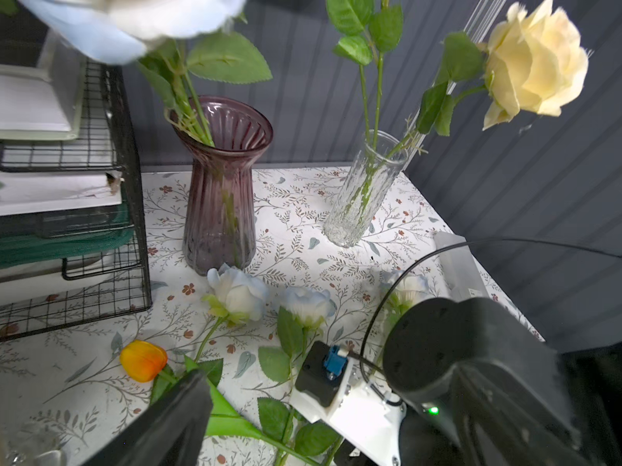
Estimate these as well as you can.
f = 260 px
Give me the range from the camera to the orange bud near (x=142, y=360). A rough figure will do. That's 11 in.
